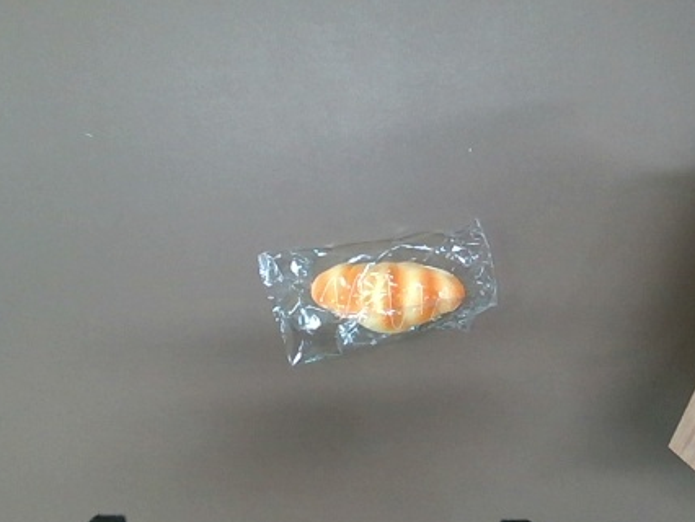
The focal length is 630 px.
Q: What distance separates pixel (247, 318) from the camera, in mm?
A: 578 millimeters
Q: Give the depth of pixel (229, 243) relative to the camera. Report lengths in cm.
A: 57.0 centimeters
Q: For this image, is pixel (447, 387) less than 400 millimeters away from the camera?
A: No
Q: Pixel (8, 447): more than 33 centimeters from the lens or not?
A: Yes
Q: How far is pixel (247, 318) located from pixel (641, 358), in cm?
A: 36.6 centimeters
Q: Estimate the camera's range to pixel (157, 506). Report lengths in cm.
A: 60.2 centimeters
